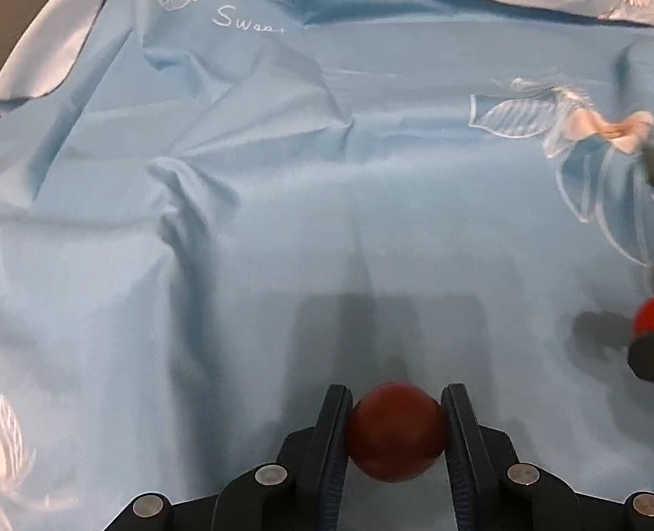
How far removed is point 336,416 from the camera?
10.1 cm

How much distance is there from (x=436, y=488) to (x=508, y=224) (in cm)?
15.6

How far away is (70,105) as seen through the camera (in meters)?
0.318

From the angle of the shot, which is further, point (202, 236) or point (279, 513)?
point (202, 236)

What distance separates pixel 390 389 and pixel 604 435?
11.9 cm

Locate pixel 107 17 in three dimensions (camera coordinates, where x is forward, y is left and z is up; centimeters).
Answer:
(37.8, 27.0, 28.8)

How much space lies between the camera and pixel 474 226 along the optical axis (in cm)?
22.8

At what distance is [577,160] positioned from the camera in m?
0.246

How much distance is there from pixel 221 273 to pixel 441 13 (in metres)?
0.453

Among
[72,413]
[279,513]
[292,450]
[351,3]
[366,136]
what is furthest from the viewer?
[351,3]

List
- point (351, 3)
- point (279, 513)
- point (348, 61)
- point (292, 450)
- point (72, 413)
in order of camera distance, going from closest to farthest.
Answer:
point (279, 513) → point (292, 450) → point (72, 413) → point (348, 61) → point (351, 3)

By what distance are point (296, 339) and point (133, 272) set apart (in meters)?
0.086

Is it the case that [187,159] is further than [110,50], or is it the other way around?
[110,50]

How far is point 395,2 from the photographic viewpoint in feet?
1.432

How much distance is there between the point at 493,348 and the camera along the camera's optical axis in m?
0.180

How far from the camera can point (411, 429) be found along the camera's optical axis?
3.84 inches

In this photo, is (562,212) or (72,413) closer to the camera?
(72,413)

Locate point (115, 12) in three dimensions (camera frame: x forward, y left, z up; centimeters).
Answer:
(37.3, 25.8, 28.9)

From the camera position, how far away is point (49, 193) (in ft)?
0.828

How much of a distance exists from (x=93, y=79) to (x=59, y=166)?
0.136 metres

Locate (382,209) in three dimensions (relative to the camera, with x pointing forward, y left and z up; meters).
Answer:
(0.238, -0.032, 0.032)

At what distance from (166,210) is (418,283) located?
13.4 centimetres

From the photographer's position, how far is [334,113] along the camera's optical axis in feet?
0.823
